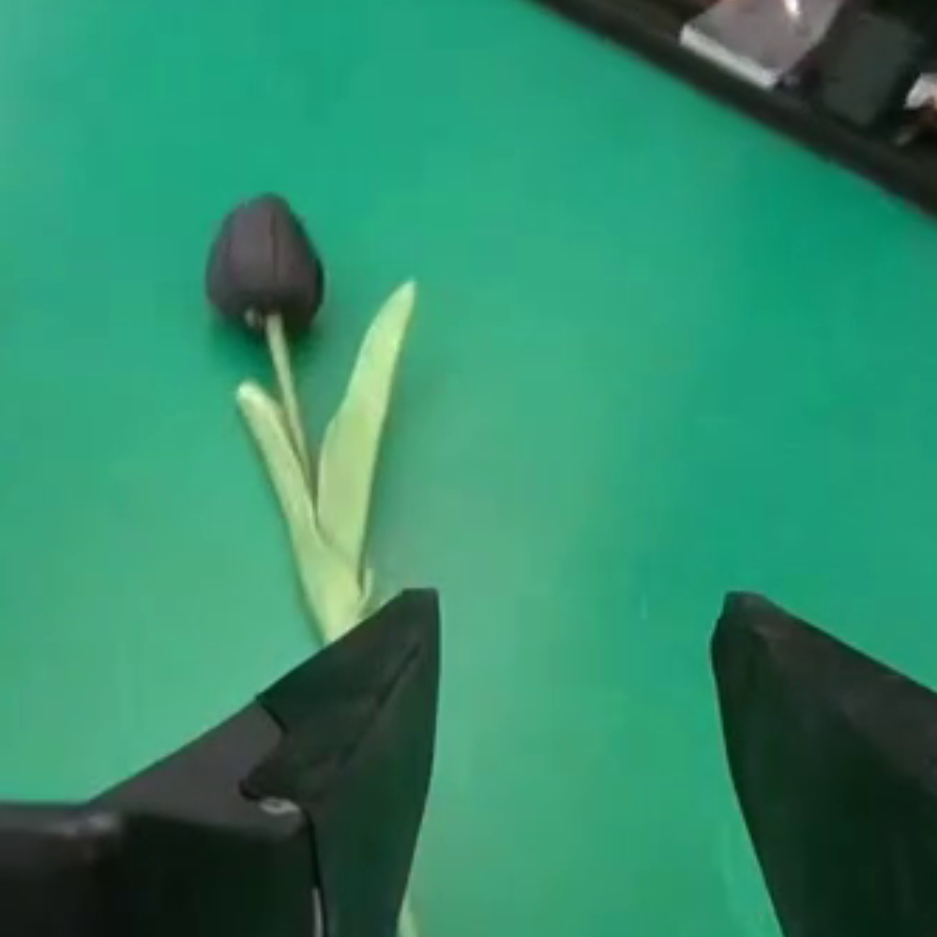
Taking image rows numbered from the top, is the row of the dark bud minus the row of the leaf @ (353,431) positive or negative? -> negative
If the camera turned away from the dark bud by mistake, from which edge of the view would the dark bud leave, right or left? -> left
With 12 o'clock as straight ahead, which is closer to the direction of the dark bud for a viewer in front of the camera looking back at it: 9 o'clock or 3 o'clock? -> 3 o'clock
